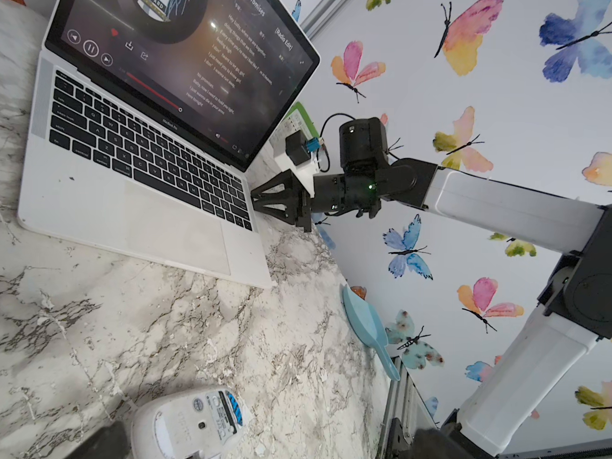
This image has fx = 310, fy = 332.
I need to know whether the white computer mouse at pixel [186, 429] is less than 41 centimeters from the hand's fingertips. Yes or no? Yes.
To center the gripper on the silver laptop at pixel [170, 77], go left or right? Left.
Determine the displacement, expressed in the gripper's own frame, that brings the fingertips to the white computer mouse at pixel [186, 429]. Left: 6.3 centimeters, down: 12.2 centimeters, forward: 9.6 centimeters.
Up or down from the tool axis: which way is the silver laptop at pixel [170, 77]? Up.
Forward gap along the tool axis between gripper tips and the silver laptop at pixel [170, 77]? Roughly 38.2 centimeters.
